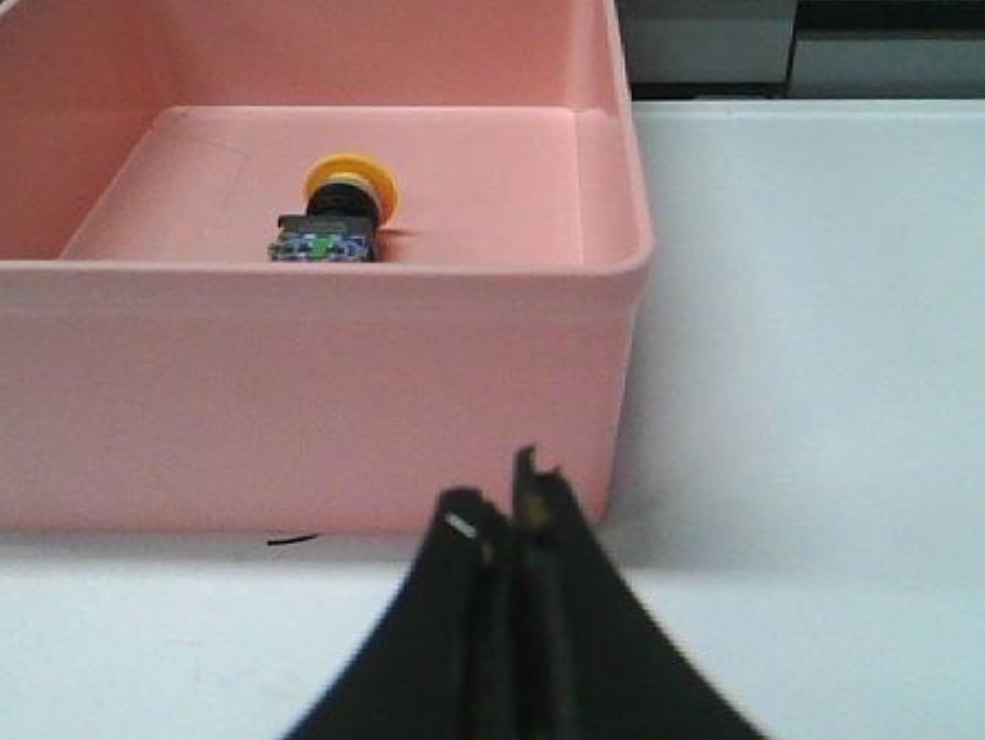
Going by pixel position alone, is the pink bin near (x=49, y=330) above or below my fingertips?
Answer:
Above.
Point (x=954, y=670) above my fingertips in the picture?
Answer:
No.
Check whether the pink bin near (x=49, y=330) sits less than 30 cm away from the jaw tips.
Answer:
Yes.
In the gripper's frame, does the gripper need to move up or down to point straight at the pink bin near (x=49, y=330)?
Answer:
Down.
